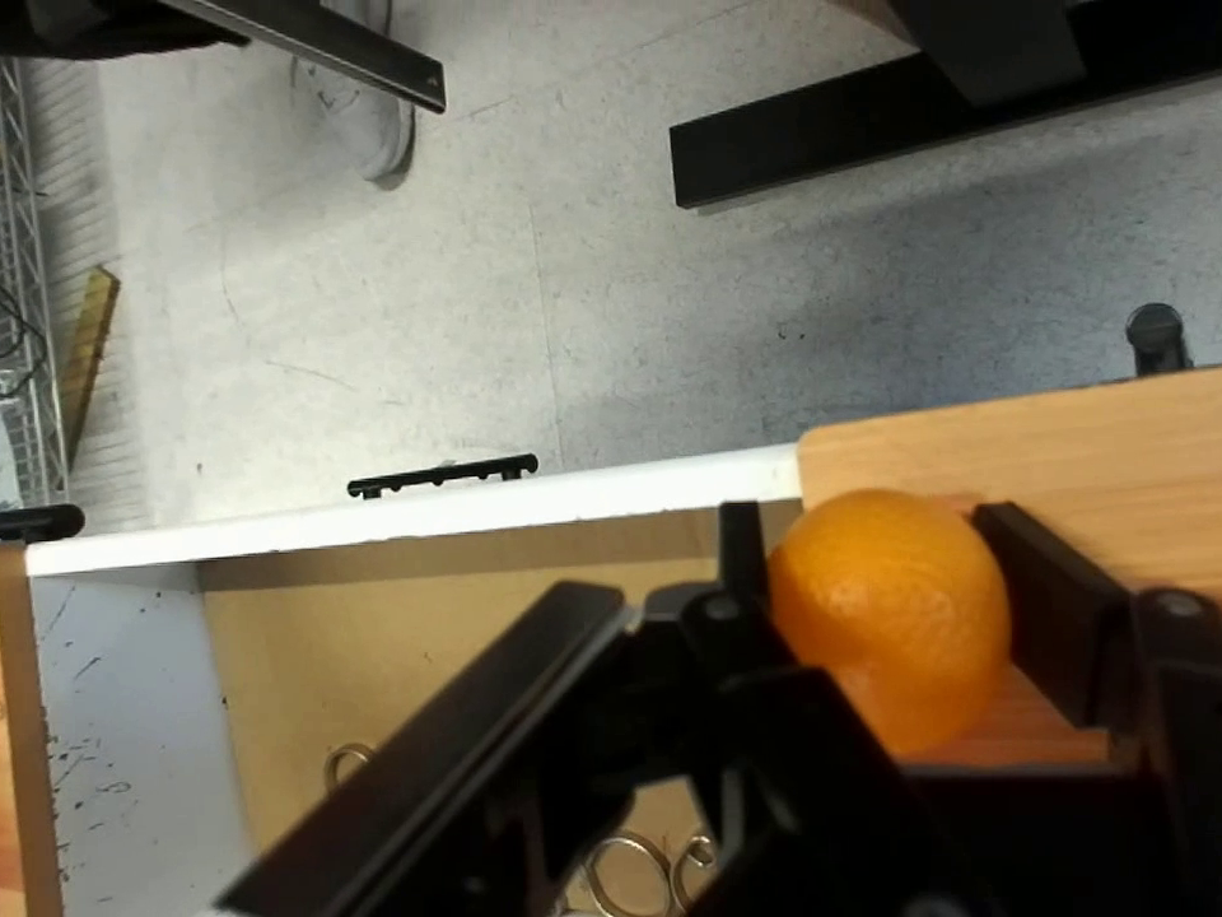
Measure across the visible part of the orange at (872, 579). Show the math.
Real size ≈ 4.3 cm
Endpoints: (807, 513), (991, 700)
Size in the image = √((991 - 807)² + (700 - 513)²) = 262 px
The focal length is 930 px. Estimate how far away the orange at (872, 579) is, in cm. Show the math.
Depth = focal length · real size / size in the image = 930 · 4.3 / 262 = 15.3 cm
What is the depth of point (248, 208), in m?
1.093
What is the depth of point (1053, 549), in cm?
14.3
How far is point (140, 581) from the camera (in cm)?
39.5
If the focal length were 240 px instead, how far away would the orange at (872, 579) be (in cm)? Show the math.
Depth = focal length · real size / size in the image = 240 · 4.3 / 262 = 3.9 cm
